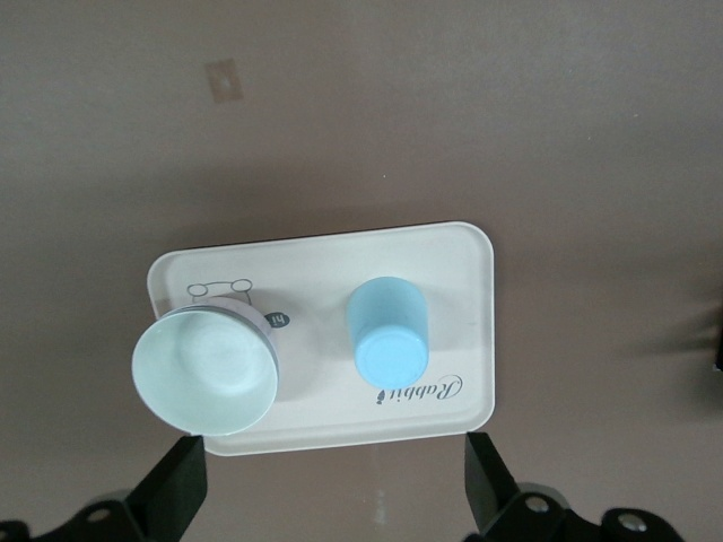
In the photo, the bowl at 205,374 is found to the left of the gripper.
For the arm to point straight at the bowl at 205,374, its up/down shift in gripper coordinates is 51 mm down.
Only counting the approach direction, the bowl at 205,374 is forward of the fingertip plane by 240 mm.
